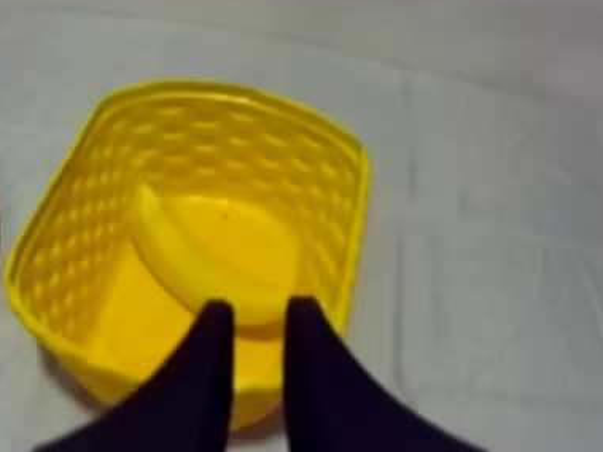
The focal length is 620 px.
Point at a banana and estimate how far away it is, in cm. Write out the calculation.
Pixel: (193, 272)
Edge pixels: (175, 297), (210, 252)
Size in the image = sqrt((210 - 175)^2 + (297 - 252)^2) = 57 px
Physical size: about 3.8 cm
Distance from the camera = focal length * physical size / size in the image = 620 * 3.8 / 57 = 41.3 cm
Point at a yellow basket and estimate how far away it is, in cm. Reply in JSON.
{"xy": [207, 140], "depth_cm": 44.1}
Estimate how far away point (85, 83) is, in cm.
54.8
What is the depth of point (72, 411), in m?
0.352
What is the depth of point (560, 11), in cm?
55.8
